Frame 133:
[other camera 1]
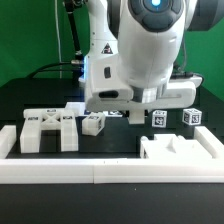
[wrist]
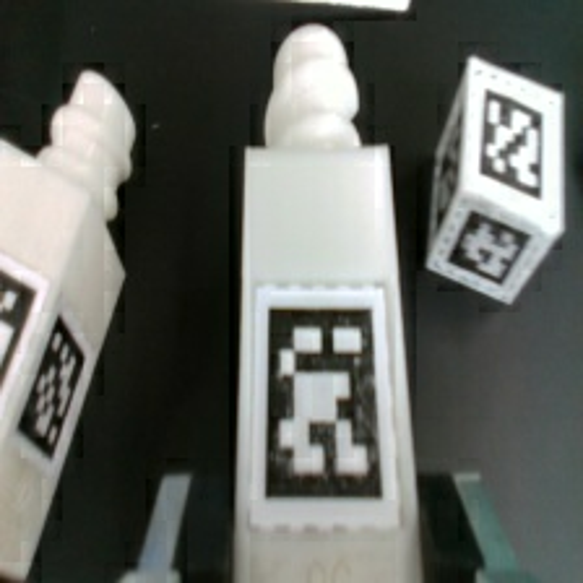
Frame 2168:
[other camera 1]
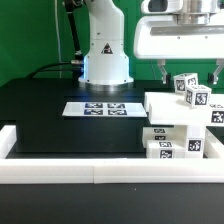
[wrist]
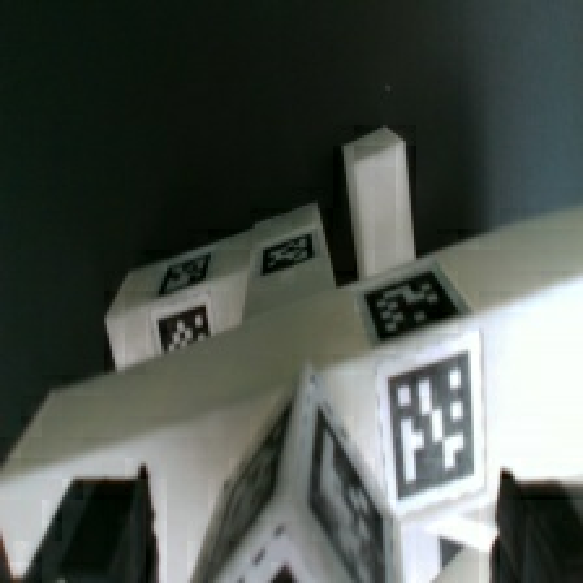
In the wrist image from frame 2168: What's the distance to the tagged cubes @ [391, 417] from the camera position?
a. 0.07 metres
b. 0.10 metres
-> b
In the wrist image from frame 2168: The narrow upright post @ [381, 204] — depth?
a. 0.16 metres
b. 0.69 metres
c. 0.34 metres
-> a
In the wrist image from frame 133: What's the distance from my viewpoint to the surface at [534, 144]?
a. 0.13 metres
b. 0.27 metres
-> a
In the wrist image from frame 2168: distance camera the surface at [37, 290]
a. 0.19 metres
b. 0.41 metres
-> a
